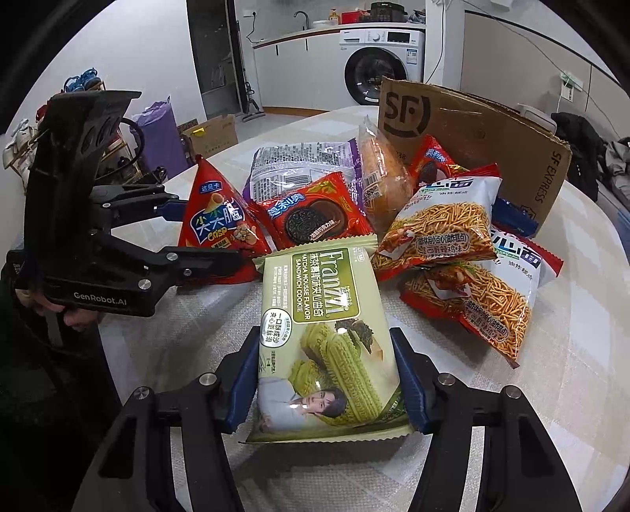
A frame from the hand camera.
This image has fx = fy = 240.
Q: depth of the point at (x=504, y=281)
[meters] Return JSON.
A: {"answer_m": 0.124}
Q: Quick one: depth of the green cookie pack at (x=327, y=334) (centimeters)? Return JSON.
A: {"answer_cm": 10.0}
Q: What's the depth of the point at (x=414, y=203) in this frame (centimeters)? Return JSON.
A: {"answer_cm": 15.7}
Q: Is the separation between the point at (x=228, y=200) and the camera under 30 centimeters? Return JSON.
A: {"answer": true}
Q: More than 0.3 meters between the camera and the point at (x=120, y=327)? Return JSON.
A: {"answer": false}
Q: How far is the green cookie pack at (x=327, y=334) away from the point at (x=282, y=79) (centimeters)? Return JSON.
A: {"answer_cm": 294.6}
